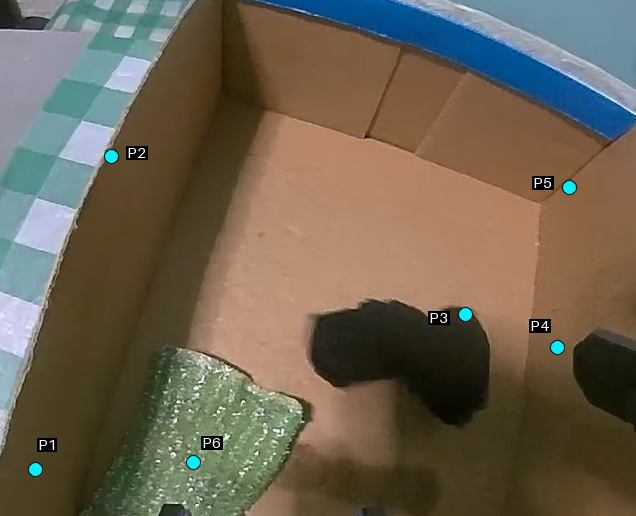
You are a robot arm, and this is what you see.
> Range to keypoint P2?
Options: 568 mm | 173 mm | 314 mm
173 mm
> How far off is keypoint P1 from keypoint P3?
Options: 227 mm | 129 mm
227 mm
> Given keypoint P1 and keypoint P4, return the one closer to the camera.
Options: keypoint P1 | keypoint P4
keypoint P1
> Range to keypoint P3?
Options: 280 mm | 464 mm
280 mm
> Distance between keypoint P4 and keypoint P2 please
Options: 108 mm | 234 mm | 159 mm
234 mm
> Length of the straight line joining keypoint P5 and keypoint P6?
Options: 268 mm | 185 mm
268 mm
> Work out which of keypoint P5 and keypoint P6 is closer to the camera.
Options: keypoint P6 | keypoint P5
keypoint P6
